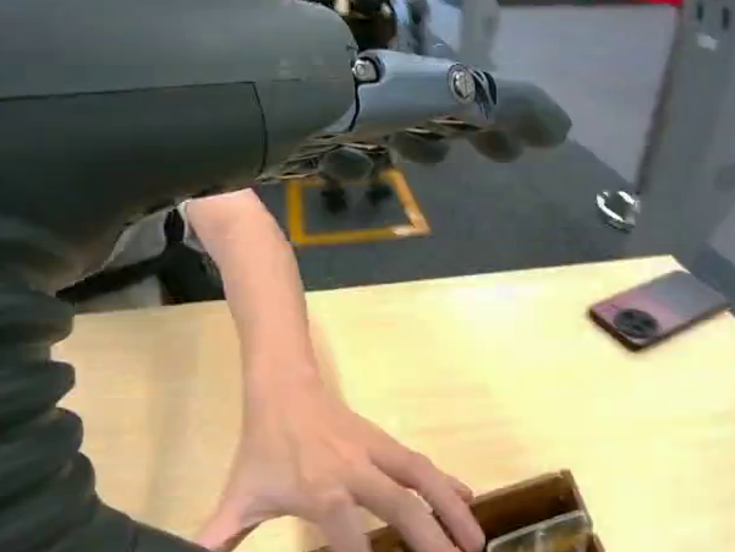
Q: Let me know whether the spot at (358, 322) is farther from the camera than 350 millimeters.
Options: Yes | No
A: Yes
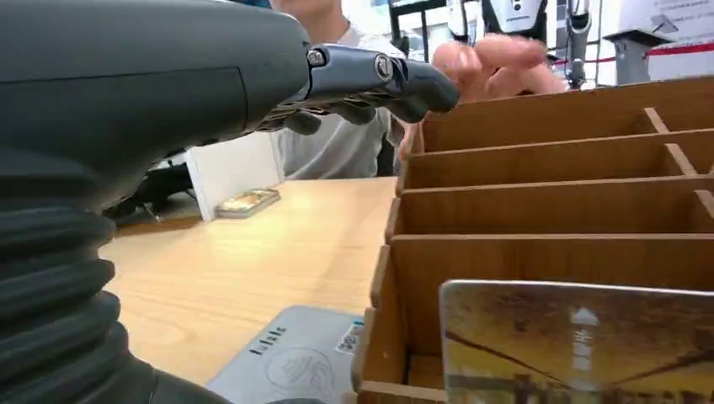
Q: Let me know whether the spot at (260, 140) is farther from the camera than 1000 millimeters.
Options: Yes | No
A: No
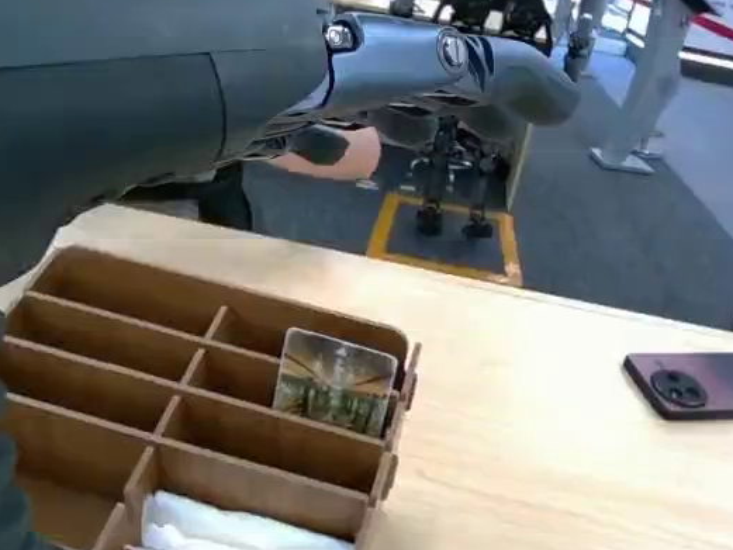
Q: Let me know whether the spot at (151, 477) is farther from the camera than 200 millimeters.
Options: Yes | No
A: Yes
